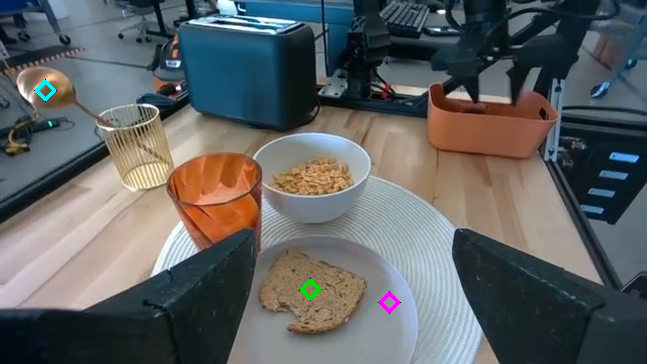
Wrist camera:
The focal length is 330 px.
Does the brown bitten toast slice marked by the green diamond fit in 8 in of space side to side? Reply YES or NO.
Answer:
YES.
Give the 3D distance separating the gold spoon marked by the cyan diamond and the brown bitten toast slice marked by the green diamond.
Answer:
Roughly 15.6 in.
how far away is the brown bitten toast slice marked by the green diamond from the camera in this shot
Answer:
Roughly 12.9 in.
